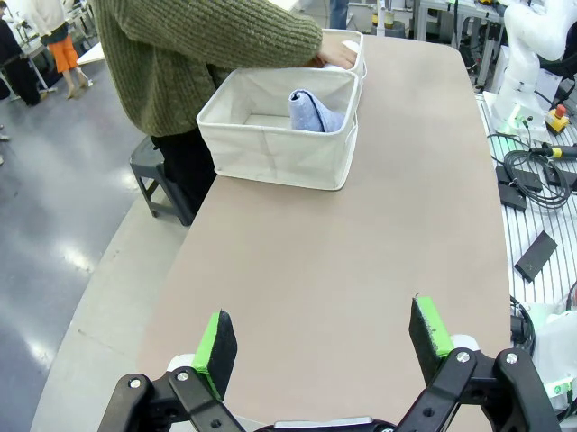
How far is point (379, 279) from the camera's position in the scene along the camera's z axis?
509 mm

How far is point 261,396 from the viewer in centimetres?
42.2

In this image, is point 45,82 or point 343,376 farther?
point 45,82

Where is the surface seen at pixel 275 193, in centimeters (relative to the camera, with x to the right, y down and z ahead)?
(-2.2, -4.9, 63.5)

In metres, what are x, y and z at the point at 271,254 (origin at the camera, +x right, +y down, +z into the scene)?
(-0.026, 0.060, 0.558)

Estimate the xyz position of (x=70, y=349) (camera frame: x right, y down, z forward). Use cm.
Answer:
(-111.9, 67.7, 133.7)

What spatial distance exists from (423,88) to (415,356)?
0.705 metres

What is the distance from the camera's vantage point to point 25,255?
1.760m

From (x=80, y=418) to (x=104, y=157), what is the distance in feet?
6.128

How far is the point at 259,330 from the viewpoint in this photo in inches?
18.99

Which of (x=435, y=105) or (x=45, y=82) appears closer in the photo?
(x=435, y=105)

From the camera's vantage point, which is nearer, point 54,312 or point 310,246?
point 310,246

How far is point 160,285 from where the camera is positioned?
153.5cm

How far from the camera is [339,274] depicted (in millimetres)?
523

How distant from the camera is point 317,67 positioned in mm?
694

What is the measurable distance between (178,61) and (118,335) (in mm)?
1318

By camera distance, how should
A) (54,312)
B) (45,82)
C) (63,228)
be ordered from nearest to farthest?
1. (54,312)
2. (63,228)
3. (45,82)

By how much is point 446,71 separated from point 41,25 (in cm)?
377.0

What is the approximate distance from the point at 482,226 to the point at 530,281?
0.232 m

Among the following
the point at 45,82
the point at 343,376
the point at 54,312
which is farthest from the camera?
the point at 45,82

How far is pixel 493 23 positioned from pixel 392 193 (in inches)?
92.08

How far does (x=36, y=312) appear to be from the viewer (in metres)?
1.491

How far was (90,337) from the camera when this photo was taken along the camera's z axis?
1.377 metres
